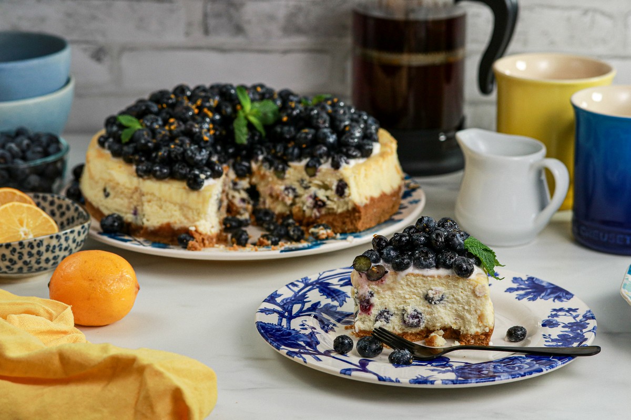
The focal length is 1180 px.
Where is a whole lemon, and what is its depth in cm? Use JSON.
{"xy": [95, 286], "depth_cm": 75.0}
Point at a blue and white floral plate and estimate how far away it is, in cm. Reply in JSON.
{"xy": [513, 303], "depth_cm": 76.8}
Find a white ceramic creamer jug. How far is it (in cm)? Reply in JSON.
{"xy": [506, 188], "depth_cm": 87.4}
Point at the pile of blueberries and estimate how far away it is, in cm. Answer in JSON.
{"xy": [212, 142], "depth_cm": 89.7}
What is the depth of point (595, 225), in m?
0.876
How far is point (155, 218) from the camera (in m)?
0.870
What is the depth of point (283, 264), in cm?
86.0
